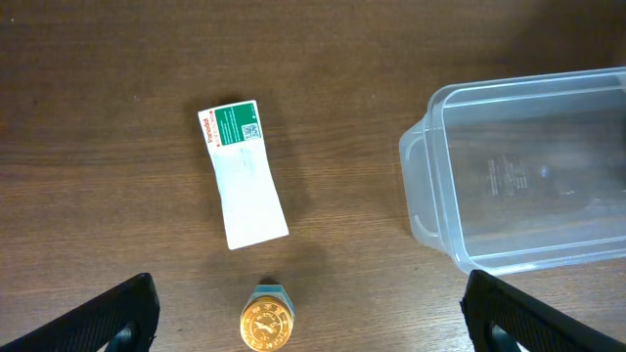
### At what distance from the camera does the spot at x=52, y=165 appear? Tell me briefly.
The camera is 28.2 centimetres from the spot at x=52, y=165.

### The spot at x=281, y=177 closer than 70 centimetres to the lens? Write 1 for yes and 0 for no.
1

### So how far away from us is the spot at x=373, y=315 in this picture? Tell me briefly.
Its depth is about 29.5 centimetres.

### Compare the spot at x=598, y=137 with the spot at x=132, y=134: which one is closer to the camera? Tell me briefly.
The spot at x=132, y=134 is closer to the camera.

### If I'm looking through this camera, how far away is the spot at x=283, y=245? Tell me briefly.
It's about 29.4 centimetres away.

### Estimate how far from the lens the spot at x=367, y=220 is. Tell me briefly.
It's 30.4 centimetres away.

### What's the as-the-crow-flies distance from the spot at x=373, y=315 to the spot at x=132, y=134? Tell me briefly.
About 27.9 centimetres apart.

